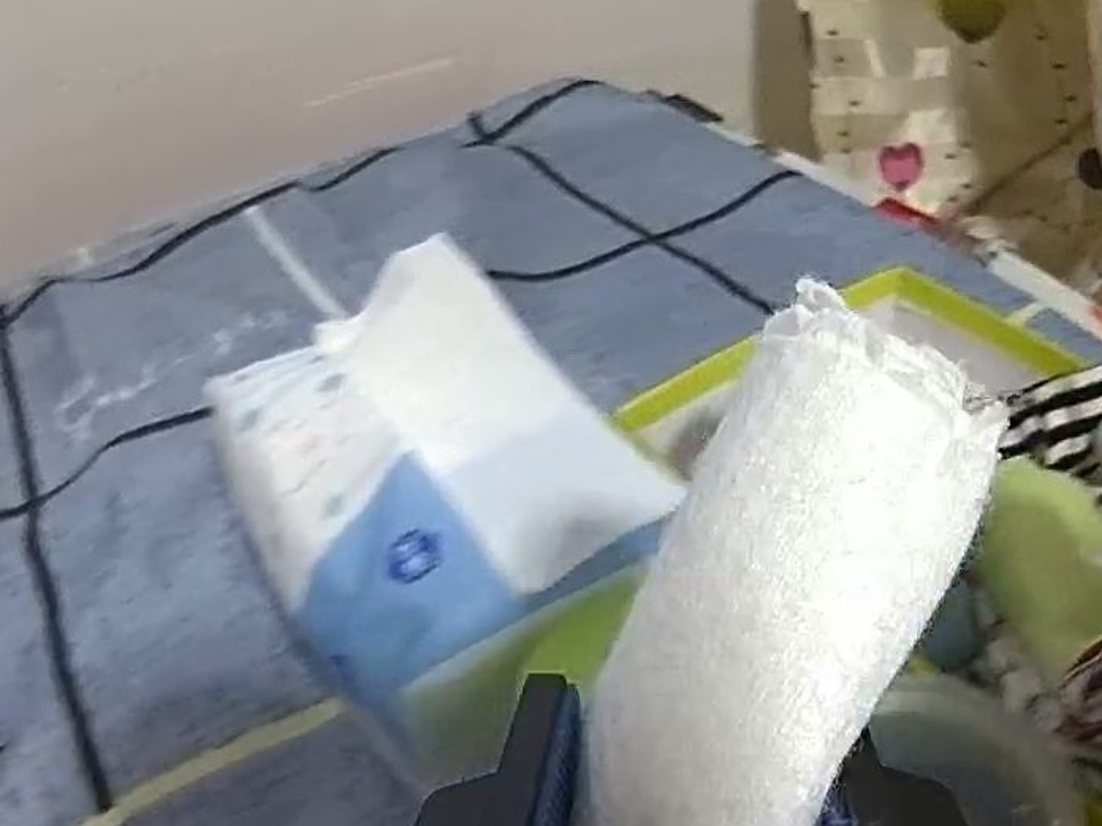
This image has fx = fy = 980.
**Question:** Which way in the image, up or down, should the robot move the blue-and-white tissue pack to put it at the rolled white towel at 778,640?
**Answer:** down

**Question:** The blue-and-white tissue pack is the target. Which way does the rolled white towel at 778,640 have to move in the image to reach it, right or left?
**Answer:** left

**Question:** Is the rolled white towel at 778,640 supposed to come closer to the camera or go farther from the camera to get to the blue-and-white tissue pack?
**Answer:** farther

**Question:** Is the width of the blue-and-white tissue pack shorter than 50 mm?
**Answer:** no

